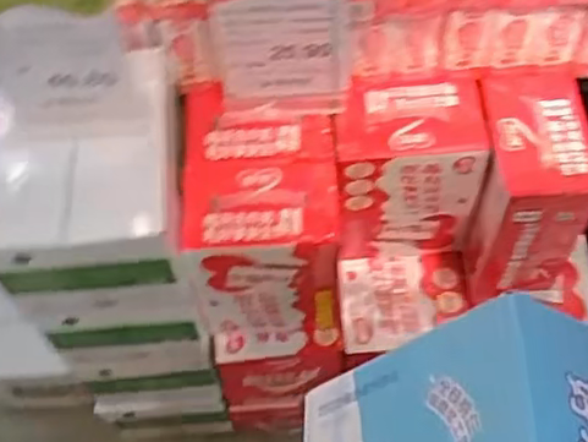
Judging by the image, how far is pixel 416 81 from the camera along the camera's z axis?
99.9 centimetres

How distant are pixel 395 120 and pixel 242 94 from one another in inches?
7.63

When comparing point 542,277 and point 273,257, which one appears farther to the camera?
point 542,277

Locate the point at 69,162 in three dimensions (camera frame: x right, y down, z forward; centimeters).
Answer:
(-23.7, -6.2, 83.7)

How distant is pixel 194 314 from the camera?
1.004 m

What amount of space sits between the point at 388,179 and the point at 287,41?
0.715ft

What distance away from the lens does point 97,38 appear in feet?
2.535

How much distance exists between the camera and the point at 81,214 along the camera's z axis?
81.3 cm

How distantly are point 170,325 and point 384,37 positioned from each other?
0.453m

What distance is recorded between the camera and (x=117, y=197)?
0.824m

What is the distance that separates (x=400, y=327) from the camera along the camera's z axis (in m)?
1.147

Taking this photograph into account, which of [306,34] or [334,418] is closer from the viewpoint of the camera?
[334,418]

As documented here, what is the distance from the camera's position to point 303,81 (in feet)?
3.184

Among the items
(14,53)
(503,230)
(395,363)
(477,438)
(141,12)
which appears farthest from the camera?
(503,230)

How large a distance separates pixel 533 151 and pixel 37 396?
94.7cm

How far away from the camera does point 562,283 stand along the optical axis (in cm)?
111.4

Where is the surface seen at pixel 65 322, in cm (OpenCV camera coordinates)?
(-28.1, 12.5, 98.3)

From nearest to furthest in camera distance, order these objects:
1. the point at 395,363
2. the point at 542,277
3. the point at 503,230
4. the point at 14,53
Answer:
the point at 395,363 → the point at 14,53 → the point at 503,230 → the point at 542,277

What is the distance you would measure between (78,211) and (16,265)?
0.091 metres

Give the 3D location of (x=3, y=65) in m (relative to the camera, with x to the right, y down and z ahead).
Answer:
(-0.293, -0.157, 0.799)

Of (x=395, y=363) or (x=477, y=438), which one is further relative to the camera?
(x=395, y=363)

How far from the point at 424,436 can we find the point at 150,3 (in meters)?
0.676

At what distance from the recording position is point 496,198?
964mm
